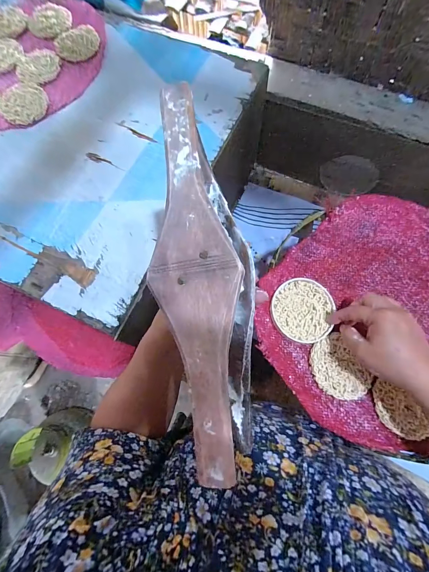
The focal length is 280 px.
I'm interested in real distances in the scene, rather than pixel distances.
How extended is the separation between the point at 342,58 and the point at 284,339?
0.657 metres

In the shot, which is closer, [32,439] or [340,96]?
[340,96]

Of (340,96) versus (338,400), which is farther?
(340,96)

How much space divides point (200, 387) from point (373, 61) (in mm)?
785

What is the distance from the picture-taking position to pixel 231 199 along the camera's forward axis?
65.3 centimetres

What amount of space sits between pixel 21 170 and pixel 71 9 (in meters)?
0.364

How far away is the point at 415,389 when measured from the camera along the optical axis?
27.6 cm

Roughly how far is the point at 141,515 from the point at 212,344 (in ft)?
0.459

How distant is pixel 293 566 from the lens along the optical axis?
0.186m

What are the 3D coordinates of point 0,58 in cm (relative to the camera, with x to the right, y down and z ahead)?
(-38.5, -41.0, 50.9)

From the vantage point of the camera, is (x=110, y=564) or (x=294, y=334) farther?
(x=294, y=334)

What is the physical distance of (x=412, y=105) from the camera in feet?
2.062

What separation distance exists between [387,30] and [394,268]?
50.6 cm

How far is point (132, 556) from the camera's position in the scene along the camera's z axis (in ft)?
0.561

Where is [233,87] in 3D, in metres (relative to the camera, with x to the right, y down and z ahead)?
(0.032, -0.336, 0.479)

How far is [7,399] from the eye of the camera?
48.39 inches

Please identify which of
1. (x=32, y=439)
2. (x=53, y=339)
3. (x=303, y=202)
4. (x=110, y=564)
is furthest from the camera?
(x=32, y=439)

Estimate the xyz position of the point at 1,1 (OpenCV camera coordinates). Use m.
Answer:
(-0.429, -0.573, 0.567)

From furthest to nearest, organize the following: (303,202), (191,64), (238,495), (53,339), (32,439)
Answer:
(32,439) → (303,202) → (53,339) → (191,64) → (238,495)

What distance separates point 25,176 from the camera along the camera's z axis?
1.451ft

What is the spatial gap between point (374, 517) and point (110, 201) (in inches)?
18.40

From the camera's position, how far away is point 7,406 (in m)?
1.244

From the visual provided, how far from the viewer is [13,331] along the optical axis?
23.56 inches
